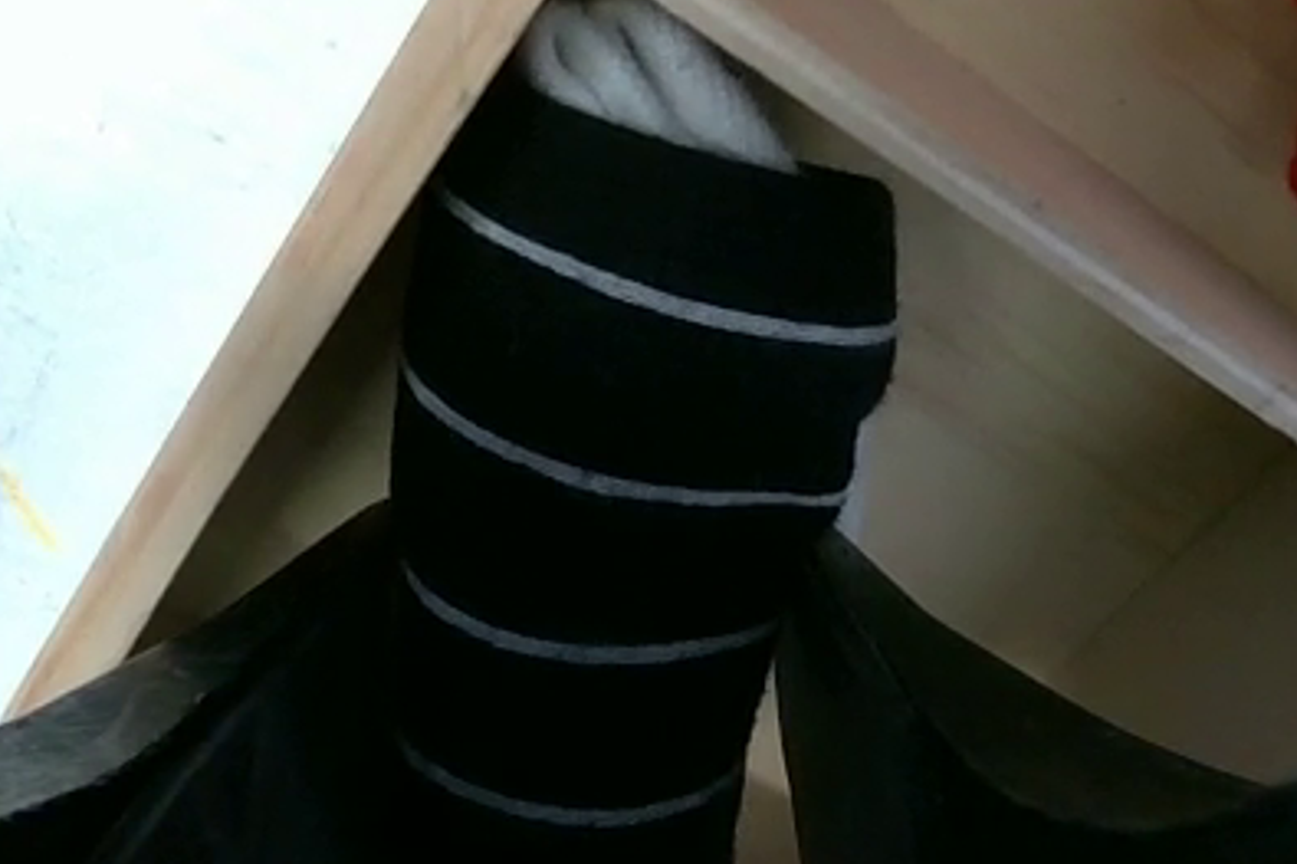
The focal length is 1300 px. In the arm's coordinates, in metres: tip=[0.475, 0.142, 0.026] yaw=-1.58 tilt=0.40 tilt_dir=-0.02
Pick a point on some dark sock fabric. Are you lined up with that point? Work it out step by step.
Dark sock fabric: pixel (648, 323)
Spot straight below the gripper: (588, 528)
Offset right in the picture ≈ 0.007 m
Offset up in the picture ≈ 0.042 m
Picture right, in the arm's axes = (cos(yaw), sin(yaw)) = (cos(-1.58), sin(-1.58)) = (-0.009, -1.000)
Picture up, in the arm's axes = (-sin(yaw), cos(yaw)) = (1.000, -0.009)
Move = offset right × picture right + offset up × picture up = 0.007 × (-0.009, -1.000) + 0.042 × (1.000, -0.009) = (0.042, -0.007) m
Target = tip + move = (0.475, 0.142) + (0.042, -0.007) = (0.517, 0.135) m
Length of the move = √(0.042² + (-0.007)²) = 0.043 m
Lined up (within 0.02 m)? 0.043 ≥ 0.02, so no
